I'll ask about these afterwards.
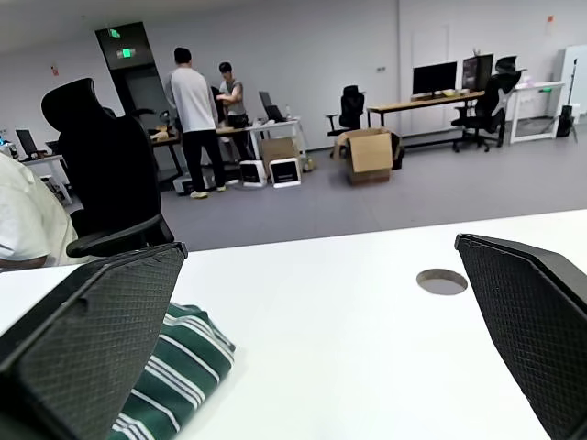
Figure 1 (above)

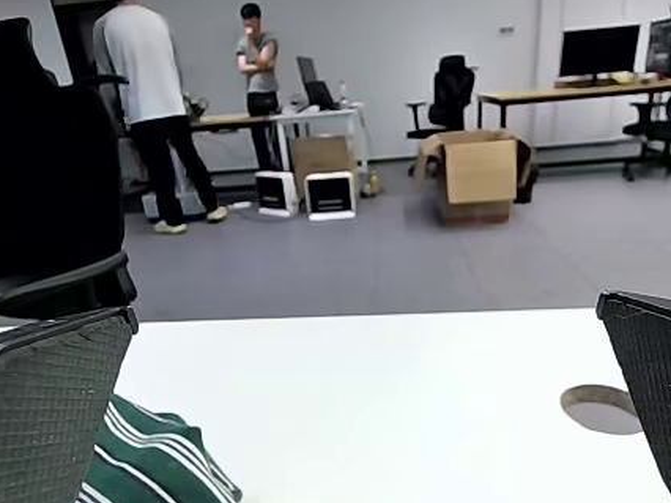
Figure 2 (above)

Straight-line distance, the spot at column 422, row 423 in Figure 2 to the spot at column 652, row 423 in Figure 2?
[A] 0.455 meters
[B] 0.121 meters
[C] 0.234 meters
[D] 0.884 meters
C
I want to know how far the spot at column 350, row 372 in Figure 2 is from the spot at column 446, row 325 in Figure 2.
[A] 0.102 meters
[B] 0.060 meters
A
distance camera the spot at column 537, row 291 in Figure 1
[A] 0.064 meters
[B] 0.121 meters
A
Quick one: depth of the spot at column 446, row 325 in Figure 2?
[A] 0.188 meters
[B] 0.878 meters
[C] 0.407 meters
C
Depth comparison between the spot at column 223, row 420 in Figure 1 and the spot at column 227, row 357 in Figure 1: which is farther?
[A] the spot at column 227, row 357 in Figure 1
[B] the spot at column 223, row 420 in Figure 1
A
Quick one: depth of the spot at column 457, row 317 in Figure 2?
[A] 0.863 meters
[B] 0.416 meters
B
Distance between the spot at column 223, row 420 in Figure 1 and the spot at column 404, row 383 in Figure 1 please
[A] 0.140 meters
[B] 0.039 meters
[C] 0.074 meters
A
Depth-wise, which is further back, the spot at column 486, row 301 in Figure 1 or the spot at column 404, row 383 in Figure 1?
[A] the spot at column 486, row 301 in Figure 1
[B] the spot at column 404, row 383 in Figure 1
B
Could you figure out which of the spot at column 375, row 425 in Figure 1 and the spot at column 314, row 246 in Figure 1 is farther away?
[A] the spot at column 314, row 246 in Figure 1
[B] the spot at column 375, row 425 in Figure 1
A
